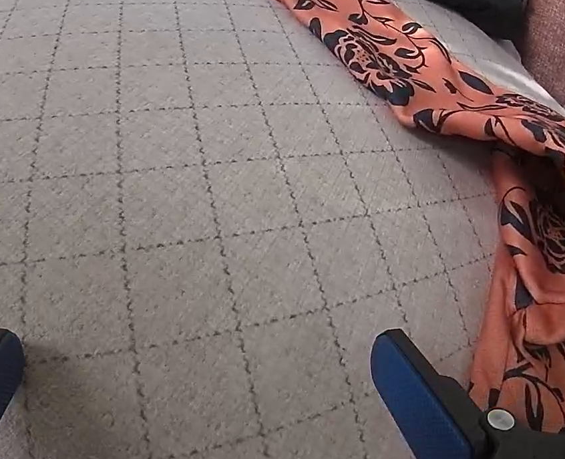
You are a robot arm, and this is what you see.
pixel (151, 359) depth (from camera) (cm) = 11.9
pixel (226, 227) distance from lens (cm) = 15.5
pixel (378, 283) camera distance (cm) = 16.6
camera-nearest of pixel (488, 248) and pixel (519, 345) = pixel (519, 345)
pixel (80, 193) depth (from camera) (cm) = 13.9
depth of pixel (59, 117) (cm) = 15.4
